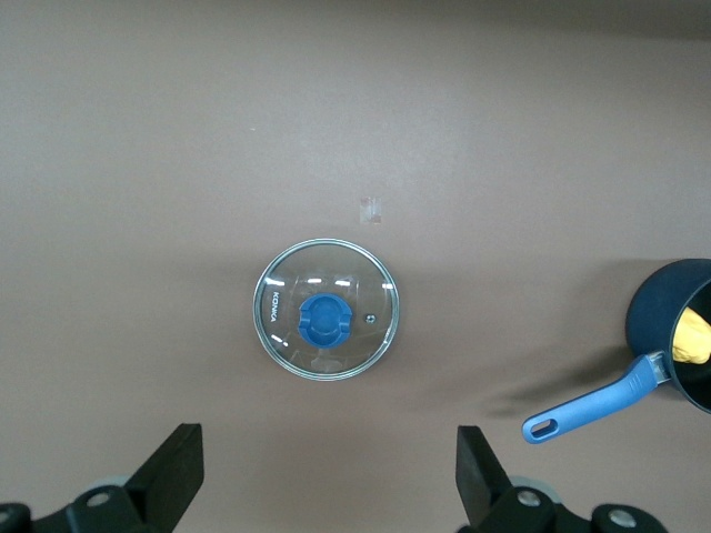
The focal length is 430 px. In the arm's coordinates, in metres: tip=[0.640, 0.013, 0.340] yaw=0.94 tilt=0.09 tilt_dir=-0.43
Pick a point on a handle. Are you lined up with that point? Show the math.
Handle: pixel (642, 376)
Spot straight below the gripper: (345, 273)
Offset right in the picture ≈ 0.311 m
Offset up in the picture ≈ -0.102 m
Picture right, in the arm's axes = (cos(yaw), sin(yaw)) = (cos(0.94), sin(0.94)) = (0.590, 0.808)
Picture up, in the arm's axes = (-sin(yaw), cos(yaw)) = (-0.808, 0.590)
Move = offset right × picture right + offset up × picture up = 0.311 × (0.590, 0.808) + (-0.102) × (-0.808, 0.590) = (0.266, 0.191) m
Target = tip + move = (0.640, 0.013) + (0.266, 0.191) = (0.906, 0.204) m
Distance to move = √(0.266² + 0.191²) = 0.327 m
Lined up (within 0.02 m)? 0.327 ≥ 0.02, so no
